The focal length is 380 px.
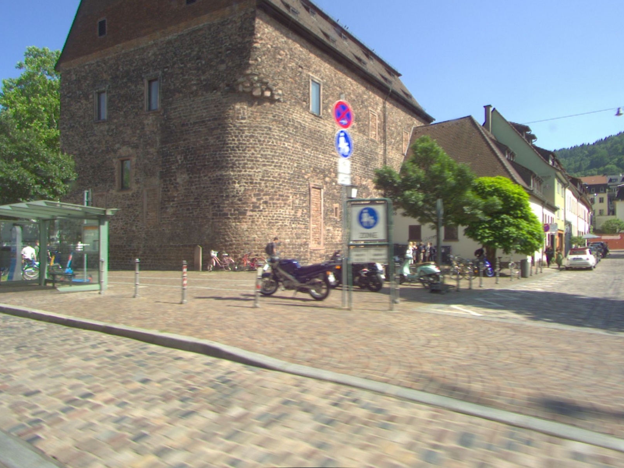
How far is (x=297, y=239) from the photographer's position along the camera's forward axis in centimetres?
2316

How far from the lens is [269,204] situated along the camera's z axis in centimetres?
2180

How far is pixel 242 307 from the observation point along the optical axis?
25.4 feet

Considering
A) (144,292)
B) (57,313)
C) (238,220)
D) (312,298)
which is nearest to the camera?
(57,313)

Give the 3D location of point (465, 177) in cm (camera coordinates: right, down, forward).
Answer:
(590, -209, 1488)

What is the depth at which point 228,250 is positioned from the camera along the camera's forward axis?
21.3 metres

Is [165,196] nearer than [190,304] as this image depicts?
No

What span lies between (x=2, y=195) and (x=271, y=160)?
40.6 feet

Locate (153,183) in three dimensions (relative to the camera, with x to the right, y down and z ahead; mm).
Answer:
(-9909, -3041, 23946)

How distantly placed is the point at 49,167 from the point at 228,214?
849cm

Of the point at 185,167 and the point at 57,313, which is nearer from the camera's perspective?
the point at 57,313

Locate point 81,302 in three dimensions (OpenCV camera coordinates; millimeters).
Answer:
(-5155, 1467, 8486)

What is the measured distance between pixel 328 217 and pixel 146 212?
38.5ft

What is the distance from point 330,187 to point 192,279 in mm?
12956

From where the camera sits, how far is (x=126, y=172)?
25.8 m

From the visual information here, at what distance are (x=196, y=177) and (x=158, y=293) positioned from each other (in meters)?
13.4

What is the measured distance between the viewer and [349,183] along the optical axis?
8376 millimetres

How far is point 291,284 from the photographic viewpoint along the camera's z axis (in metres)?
9.28

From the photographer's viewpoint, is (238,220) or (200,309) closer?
(200,309)

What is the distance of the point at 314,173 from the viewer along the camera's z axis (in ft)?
81.0

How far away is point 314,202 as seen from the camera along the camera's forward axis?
24617mm

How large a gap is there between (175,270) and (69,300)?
1424 cm

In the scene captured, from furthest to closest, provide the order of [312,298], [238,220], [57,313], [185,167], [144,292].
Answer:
[185,167], [238,220], [144,292], [312,298], [57,313]
